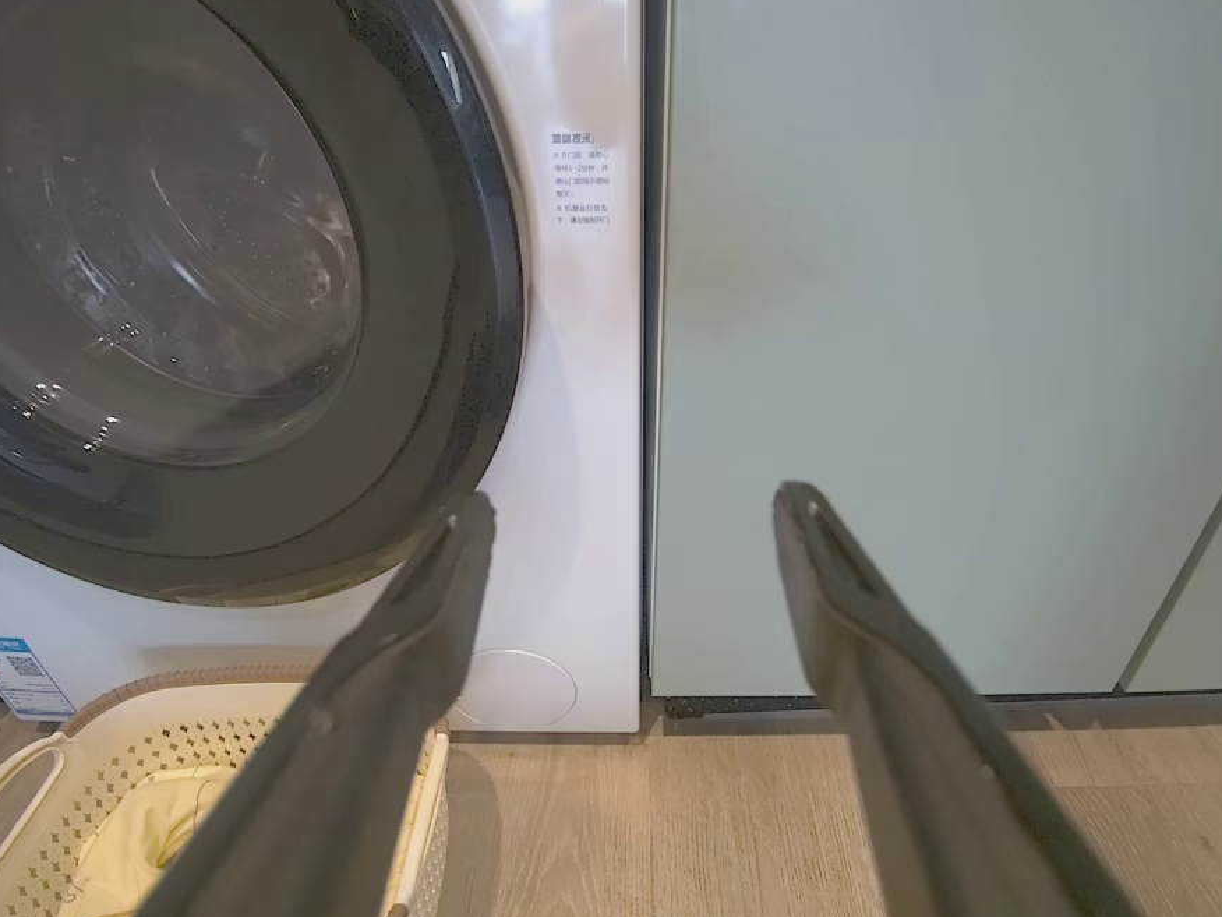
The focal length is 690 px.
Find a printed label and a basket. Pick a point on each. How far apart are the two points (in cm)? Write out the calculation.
Printed label: pixel (579, 179), depth ≈ 35.7 cm
Basket: pixel (183, 719), depth ≈ 52.9 cm
Gap across the image ≈ 48.6 cm
Depth gap = 52.9 - 35.7 = 17.2 cm
Distance = √(gap across the image² + depth gap²) = √(48.6² + 17.2²) = 51.6 cm
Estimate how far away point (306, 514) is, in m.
0.438
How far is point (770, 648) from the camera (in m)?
0.552
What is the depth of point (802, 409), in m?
0.433
